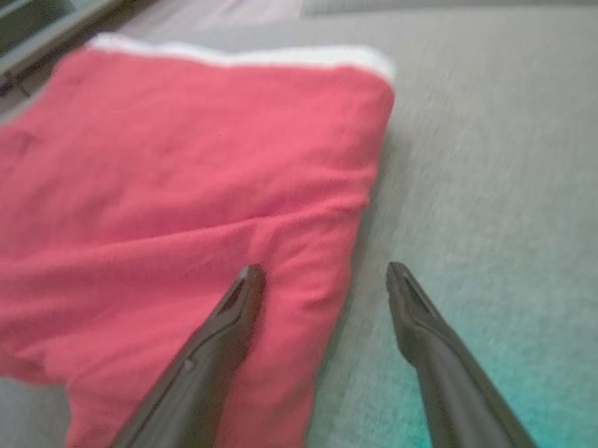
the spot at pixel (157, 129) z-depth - 126 mm
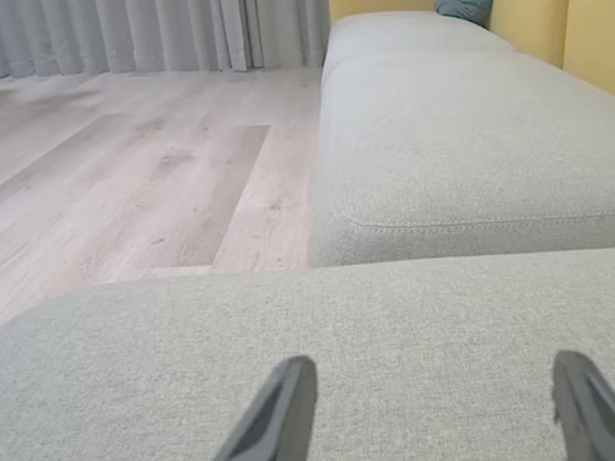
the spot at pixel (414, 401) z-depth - 293 mm
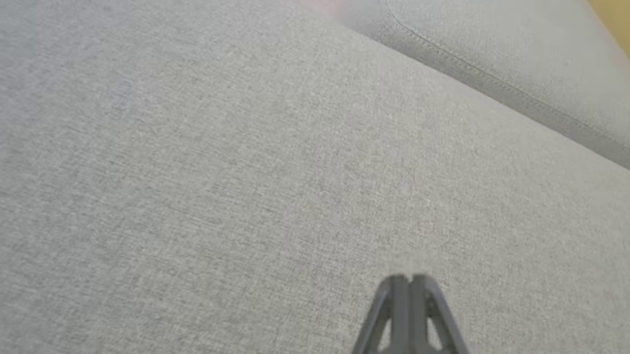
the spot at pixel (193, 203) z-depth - 212 mm
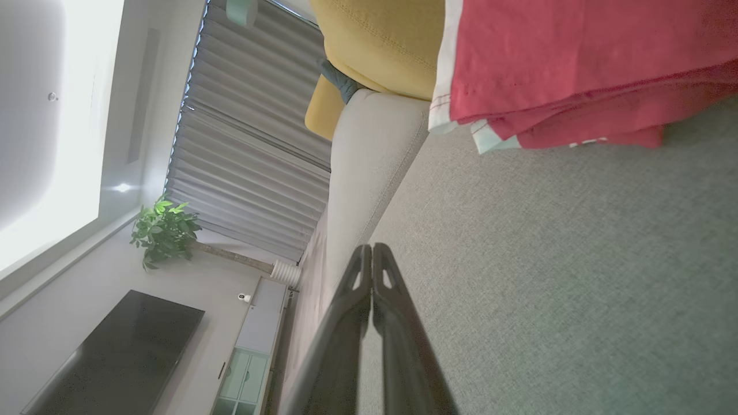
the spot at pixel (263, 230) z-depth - 4286 mm
